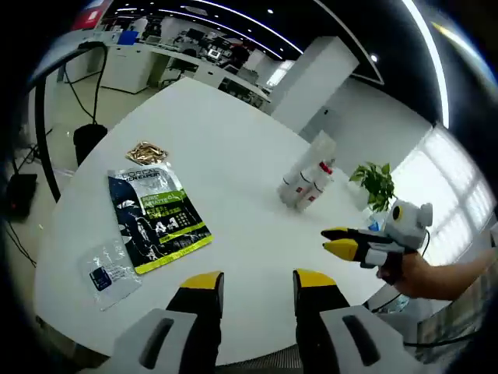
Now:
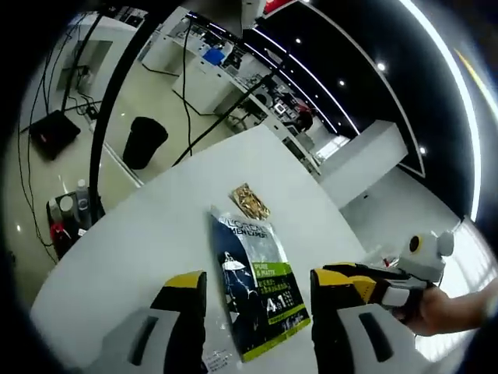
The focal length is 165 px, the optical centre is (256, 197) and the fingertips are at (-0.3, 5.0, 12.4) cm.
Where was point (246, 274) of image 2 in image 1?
[134, 207]
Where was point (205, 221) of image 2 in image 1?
[105, 183]
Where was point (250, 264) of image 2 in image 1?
[139, 199]
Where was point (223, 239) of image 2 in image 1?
[118, 189]
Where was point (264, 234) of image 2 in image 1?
[157, 173]
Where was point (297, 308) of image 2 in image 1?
[194, 227]
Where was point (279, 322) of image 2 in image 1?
[171, 240]
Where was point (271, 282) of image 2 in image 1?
[162, 208]
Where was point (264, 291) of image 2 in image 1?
[153, 217]
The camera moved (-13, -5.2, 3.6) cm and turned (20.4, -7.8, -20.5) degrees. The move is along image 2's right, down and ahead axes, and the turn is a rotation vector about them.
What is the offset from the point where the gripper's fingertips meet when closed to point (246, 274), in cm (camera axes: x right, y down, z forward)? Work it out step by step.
Same point in image 1: (134, 207)
Lens distortion: too large to triangulate
Estimated depth ≈ 15.3 cm
Right of the camera ≈ -1.0 cm
Down from the camera ≈ 7.7 cm
Offset = (right, down, depth) - fingertips = (-1.0, 7.7, 15.3) - (-0.3, 5.0, 12.4) = (-0.7, 2.7, 2.9) cm
Between the fingers? no
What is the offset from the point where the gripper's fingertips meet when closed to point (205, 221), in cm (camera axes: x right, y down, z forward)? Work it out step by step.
Same point in image 1: (105, 183)
Lens distortion: too large to triangulate
Estimated depth ≈ 16.0 cm
Right of the camera ≈ -5.1 cm
Down from the camera ≈ 2.4 cm
Offset = (right, down, depth) - fingertips = (-5.1, 2.4, 16.0) - (-0.3, 5.0, 12.4) = (-4.8, -2.6, 3.6) cm
Between the fingers? no
